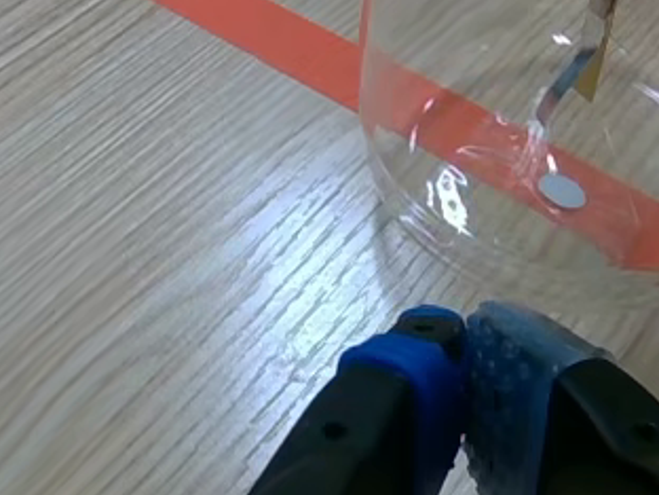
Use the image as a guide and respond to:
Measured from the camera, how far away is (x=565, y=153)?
0.656 ft

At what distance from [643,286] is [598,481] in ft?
0.271

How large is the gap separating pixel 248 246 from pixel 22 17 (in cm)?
10.6

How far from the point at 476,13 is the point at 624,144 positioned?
0.058 metres

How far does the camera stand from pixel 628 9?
0.230 m

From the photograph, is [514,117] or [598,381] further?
[514,117]

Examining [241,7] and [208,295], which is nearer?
[208,295]

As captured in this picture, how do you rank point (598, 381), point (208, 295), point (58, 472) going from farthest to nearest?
1. point (208, 295)
2. point (58, 472)
3. point (598, 381)

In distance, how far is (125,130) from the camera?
214 mm

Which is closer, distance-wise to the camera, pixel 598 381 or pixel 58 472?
pixel 598 381

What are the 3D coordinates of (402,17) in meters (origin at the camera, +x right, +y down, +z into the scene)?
(0.020, -0.062, 0.231)

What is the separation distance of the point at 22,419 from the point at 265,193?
72 mm

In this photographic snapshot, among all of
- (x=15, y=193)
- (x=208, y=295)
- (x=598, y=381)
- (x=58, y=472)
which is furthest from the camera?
(x=15, y=193)

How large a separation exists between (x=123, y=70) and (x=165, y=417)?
102 millimetres

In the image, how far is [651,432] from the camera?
0.103 meters

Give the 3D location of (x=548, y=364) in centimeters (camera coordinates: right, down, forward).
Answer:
(3.2, 1.7, 11.8)

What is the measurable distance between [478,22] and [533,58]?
0.019 meters

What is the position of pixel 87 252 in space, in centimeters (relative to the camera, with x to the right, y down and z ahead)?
(-5.4, 0.2, 19.2)

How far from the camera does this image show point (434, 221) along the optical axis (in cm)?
18.9

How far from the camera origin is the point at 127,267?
0.189 m

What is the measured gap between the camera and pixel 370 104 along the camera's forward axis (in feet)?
0.697

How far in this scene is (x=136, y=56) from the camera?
0.230 m

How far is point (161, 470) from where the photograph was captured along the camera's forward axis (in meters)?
0.160
